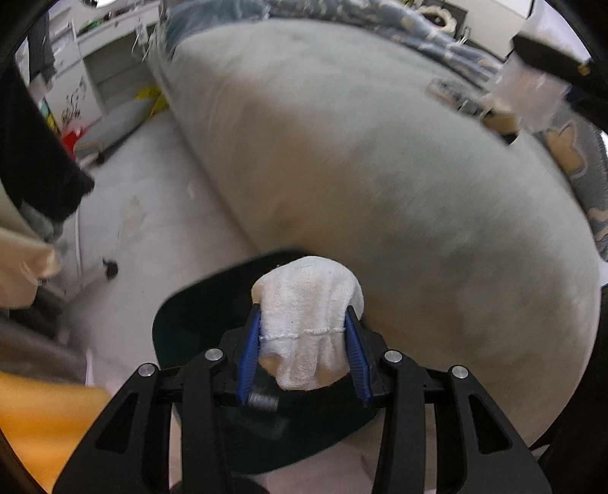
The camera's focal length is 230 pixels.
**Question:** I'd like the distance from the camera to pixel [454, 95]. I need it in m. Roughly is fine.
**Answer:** 0.18

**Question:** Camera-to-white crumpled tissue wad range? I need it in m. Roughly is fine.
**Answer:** 0.12

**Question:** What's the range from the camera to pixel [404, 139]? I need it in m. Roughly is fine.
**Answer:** 0.15

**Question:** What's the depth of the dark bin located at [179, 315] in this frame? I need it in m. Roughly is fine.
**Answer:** 0.22

